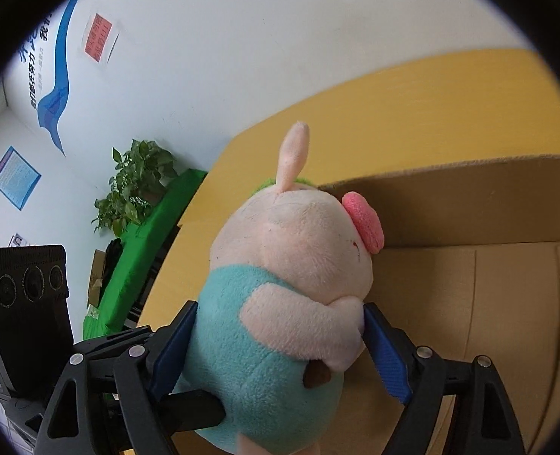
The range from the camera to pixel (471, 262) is 0.125 m.
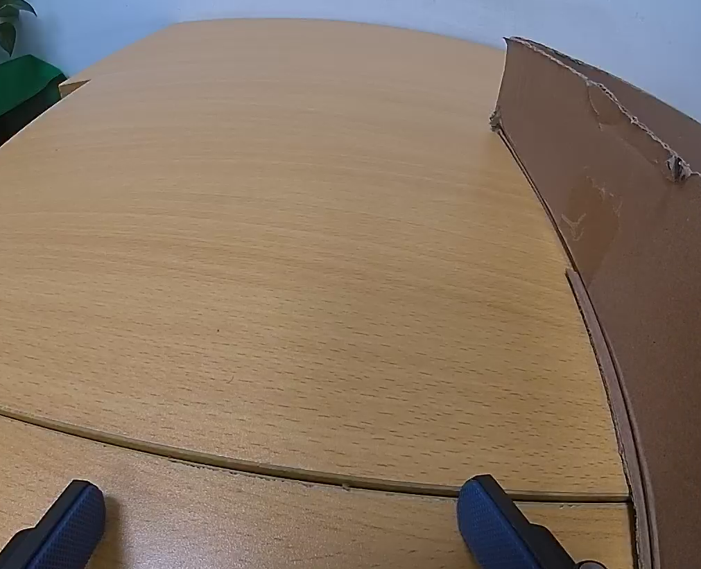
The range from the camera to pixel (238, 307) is 0.161 m.
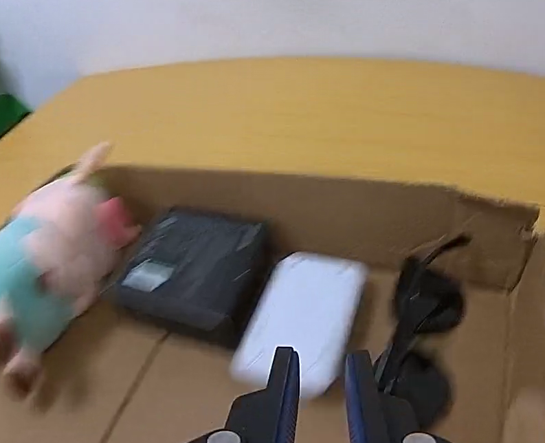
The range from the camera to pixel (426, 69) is 0.660 m.
